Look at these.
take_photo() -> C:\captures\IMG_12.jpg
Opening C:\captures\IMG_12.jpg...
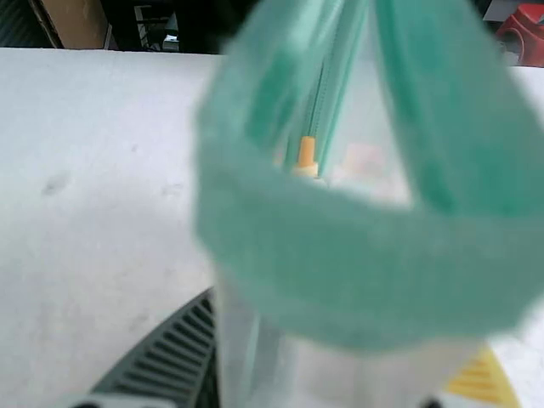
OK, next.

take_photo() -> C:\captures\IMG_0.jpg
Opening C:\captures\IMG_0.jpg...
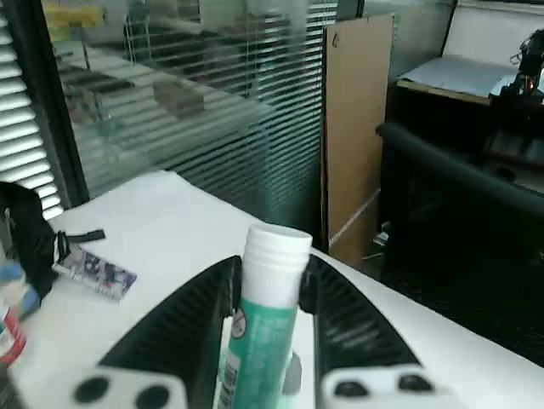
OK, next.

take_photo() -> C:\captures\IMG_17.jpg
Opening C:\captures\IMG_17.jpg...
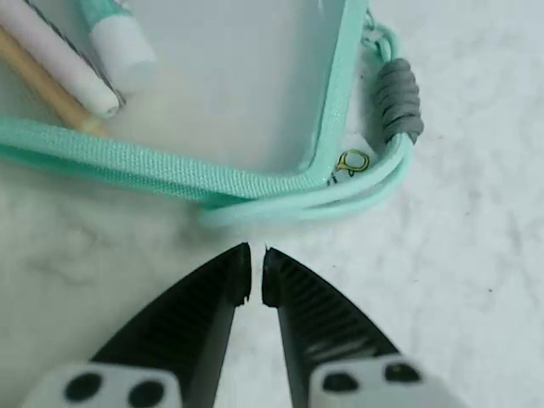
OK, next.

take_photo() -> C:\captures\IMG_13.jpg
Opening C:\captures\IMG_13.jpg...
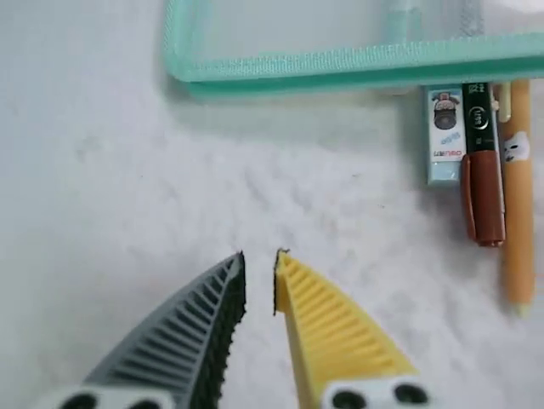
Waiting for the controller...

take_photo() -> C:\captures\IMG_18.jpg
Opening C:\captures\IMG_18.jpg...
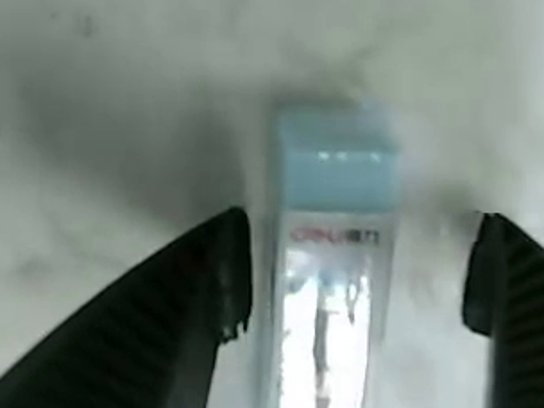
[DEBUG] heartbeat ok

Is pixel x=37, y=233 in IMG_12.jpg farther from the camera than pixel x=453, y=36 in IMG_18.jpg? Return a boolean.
True
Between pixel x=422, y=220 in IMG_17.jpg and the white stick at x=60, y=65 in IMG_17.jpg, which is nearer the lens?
The white stick at x=60, y=65 in IMG_17.jpg
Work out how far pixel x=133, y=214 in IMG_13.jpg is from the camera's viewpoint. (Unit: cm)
~21.3cm
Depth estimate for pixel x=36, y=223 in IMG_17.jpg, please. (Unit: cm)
~14.8cm
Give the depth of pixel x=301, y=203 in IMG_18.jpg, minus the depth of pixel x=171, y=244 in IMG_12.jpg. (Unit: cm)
-17.2cm
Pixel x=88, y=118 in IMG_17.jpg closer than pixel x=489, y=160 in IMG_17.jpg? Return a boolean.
True
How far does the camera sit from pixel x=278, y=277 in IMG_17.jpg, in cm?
~11.9cm
